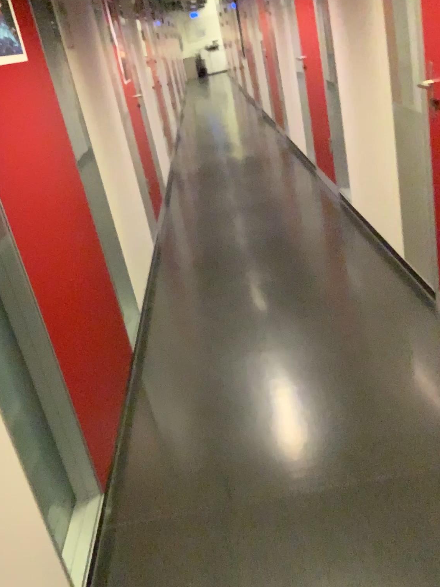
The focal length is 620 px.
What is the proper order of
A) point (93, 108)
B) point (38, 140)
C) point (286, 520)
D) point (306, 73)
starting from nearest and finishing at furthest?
point (286, 520) < point (38, 140) < point (93, 108) < point (306, 73)

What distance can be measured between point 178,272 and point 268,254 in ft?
2.05

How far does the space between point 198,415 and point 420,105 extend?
5.16 feet

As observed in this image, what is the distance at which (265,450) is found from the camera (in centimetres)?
228

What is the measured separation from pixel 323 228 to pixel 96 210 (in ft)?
6.54

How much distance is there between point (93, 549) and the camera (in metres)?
1.93

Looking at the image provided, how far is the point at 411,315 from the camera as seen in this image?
9.95 feet

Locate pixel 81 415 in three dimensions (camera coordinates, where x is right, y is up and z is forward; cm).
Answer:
(-48, -42, 214)

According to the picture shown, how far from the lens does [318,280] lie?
12.0 ft

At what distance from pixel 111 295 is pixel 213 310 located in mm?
744

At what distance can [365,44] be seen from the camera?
3.22 metres

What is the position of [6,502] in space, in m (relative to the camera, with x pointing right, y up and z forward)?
(-0.48, -0.47, 1.37)

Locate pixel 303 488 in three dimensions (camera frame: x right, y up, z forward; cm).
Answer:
(28, -64, 206)

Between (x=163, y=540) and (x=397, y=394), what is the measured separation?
1068mm

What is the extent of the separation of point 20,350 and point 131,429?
84 centimetres

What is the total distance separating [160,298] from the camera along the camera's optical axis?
12.7 ft

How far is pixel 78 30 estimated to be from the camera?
3614mm

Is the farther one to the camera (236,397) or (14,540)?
(236,397)

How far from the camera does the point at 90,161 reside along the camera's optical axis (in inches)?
124

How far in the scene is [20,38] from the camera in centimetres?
226

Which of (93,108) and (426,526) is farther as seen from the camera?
(93,108)

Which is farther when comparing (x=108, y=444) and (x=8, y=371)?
(x=108, y=444)

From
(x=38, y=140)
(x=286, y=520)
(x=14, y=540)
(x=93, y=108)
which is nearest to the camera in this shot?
(x=14, y=540)
